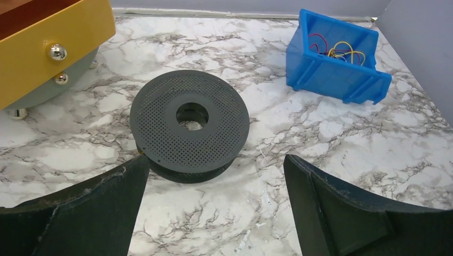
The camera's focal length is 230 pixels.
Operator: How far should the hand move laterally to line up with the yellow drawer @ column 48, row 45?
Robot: 22.7 cm left
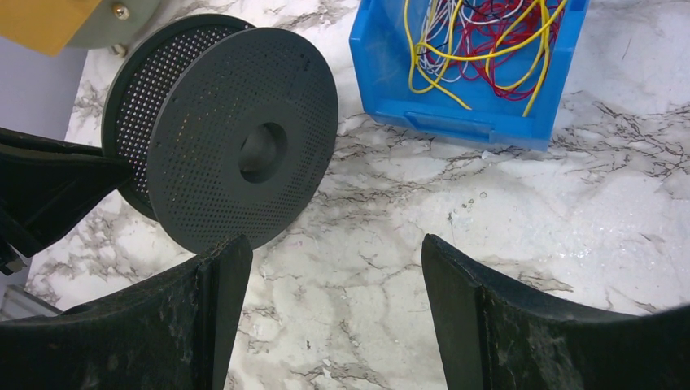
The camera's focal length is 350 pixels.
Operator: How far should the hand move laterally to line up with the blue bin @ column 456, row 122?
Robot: 9.4 cm right
